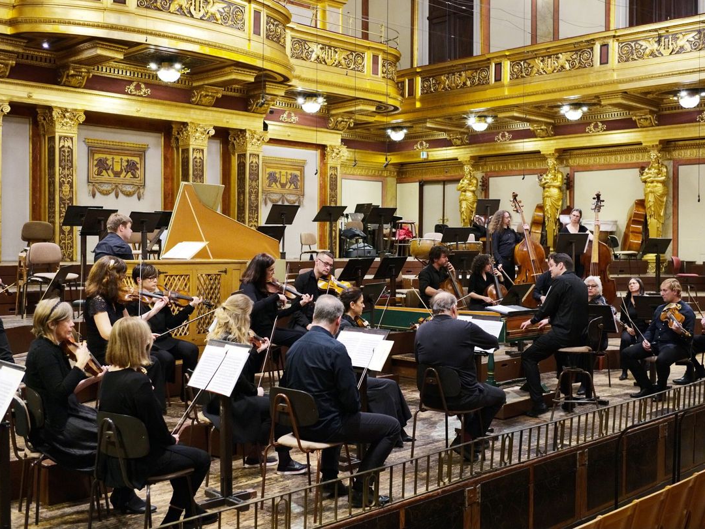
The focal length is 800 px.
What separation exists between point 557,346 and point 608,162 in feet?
36.2

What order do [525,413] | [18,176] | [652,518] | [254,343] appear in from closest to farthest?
[652,518]
[254,343]
[525,413]
[18,176]

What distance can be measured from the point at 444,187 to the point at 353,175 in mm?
2328

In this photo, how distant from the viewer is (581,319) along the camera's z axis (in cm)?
681

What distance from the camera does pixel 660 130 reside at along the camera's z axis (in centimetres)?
1559

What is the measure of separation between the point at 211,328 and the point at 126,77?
890 centimetres

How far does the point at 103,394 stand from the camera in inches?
156

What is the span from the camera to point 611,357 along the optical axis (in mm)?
9427

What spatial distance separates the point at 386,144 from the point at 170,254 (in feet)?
43.0

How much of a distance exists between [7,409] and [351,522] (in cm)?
158

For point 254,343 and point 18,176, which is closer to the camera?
point 254,343

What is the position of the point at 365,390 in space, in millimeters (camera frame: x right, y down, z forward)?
(84, 826, 5238)

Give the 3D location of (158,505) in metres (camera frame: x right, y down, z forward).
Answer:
(-1.12, 1.39, 4.61)

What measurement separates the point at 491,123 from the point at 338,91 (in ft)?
15.9

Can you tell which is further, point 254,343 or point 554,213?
point 554,213

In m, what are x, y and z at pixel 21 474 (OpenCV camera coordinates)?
(-1.87, 1.19, 4.54)

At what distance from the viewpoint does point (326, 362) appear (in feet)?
14.7

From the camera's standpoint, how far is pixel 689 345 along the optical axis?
7.62 m

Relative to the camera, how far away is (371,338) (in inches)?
197

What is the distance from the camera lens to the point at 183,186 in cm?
807

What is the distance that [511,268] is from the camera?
392 inches

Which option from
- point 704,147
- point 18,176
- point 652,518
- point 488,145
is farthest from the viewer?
point 488,145

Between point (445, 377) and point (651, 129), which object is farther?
point (651, 129)
